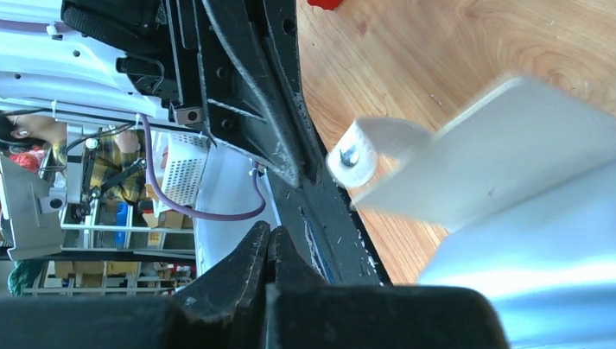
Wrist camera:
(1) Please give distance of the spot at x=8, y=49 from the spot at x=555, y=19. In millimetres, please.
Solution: 412 millimetres
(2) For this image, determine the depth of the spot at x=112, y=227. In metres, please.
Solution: 3.977 metres
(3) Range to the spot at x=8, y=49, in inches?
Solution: 12.4 inches
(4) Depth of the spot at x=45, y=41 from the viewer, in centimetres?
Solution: 31.2 centimetres
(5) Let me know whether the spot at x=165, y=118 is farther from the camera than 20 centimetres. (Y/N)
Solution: Y
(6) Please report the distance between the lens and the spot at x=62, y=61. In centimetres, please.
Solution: 32.7 centimetres
